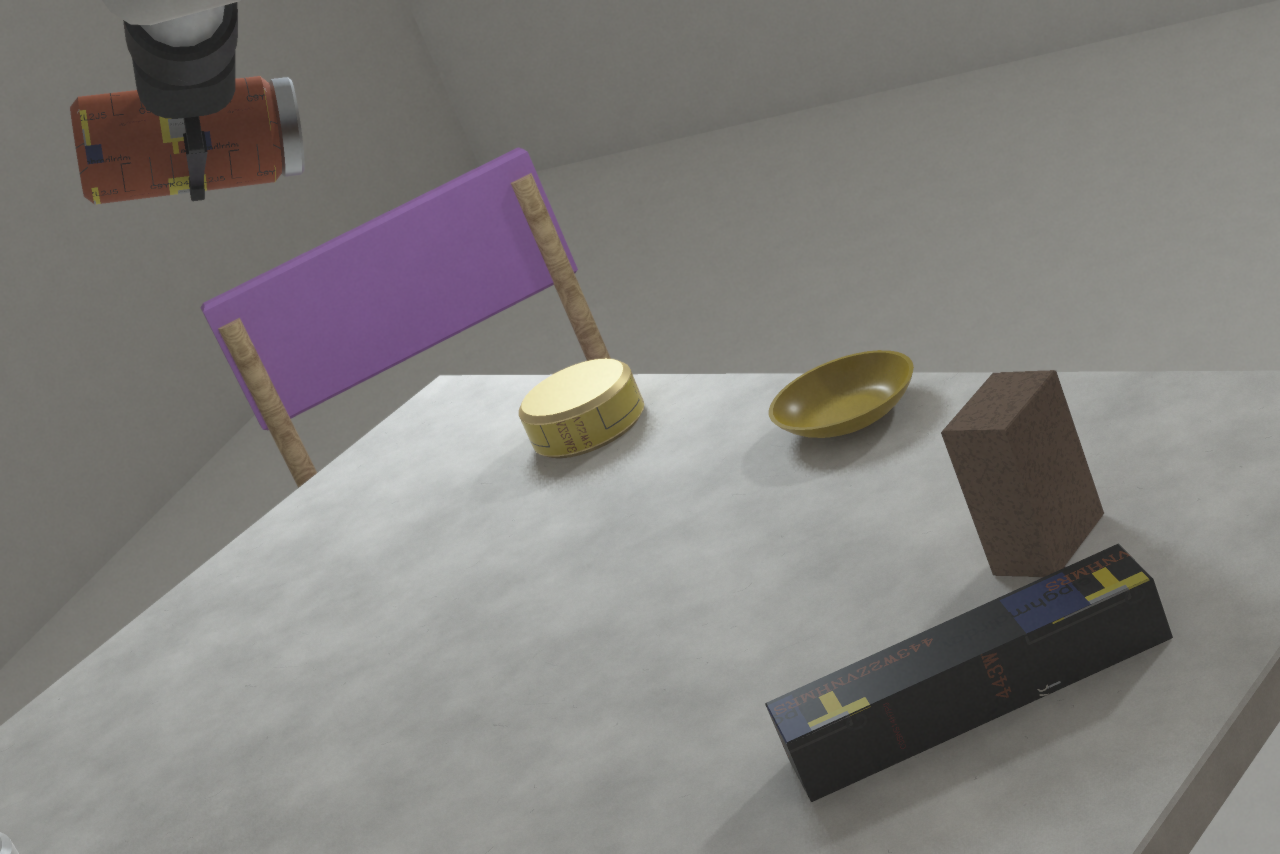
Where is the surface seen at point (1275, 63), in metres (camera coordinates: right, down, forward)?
(1.245, -0.712, 4.327)

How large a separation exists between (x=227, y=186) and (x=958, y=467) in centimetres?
56.9

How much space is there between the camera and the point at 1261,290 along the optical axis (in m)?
3.49

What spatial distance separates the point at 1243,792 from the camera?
8.003 feet

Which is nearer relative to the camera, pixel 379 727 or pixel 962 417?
pixel 962 417

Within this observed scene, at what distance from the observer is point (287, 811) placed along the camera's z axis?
4.095ft

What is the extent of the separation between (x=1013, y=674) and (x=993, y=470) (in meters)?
0.13

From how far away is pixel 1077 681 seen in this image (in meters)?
1.07

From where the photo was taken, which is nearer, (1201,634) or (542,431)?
(1201,634)

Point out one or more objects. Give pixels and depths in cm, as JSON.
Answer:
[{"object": "bowl", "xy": [842, 394], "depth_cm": 144.6}]

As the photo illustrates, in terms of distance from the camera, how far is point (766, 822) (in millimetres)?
1064

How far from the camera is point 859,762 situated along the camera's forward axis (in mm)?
1061

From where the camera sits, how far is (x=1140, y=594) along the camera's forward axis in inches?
41.67

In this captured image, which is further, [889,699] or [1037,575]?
[1037,575]

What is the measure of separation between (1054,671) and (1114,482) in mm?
192

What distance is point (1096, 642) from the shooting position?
3.488 ft

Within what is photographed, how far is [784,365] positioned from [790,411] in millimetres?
2507

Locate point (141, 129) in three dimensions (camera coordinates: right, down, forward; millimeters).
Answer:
(-322, -192, 1426)
